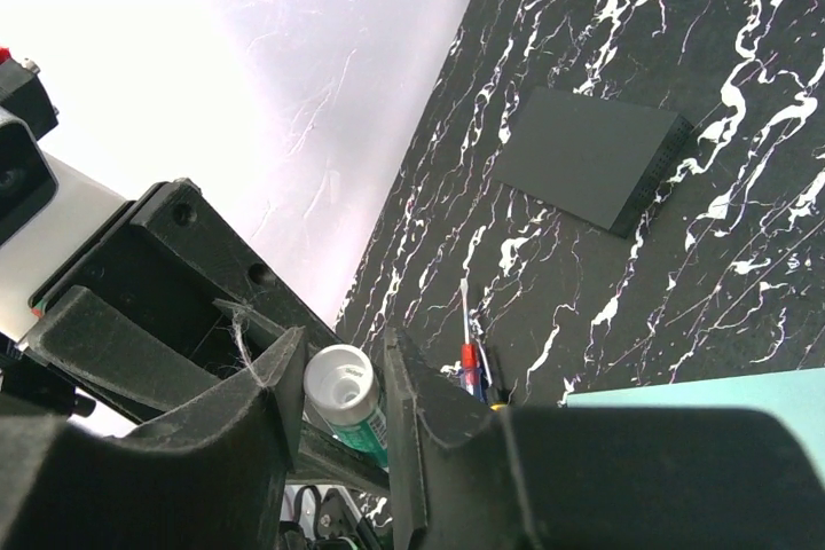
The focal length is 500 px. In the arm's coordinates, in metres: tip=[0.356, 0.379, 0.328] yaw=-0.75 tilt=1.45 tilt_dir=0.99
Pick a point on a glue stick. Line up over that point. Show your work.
Glue stick: pixel (343, 392)
Where the gripper would land: (752, 437)
Offset right in the image: about 0.002 m
Offset up in the image: about -0.017 m, after correcting for the viewing angle (in raw pixels, the point is above the landing spot)
Image right, in the arm's axes = (cos(yaw), sin(yaw)) = (cos(-0.75), sin(-0.75)) = (0.732, -0.682)
Image up, in the arm's axes = (-sin(yaw), cos(yaw)) = (0.682, 0.732)
Move = offset right * image right + offset up * image up = 0.002 * (0.732, -0.682) + (-0.017) * (0.682, 0.732) = (-0.010, -0.014) m
Goal = tip + move = (0.356, 0.379) + (-0.010, -0.014) = (0.346, 0.365) m
Length of the move = sqrt((-0.010)^2 + (-0.014)^2) = 0.017 m
Lined up before the move (within 0.02 m)? 0.017 < 0.02, so yes
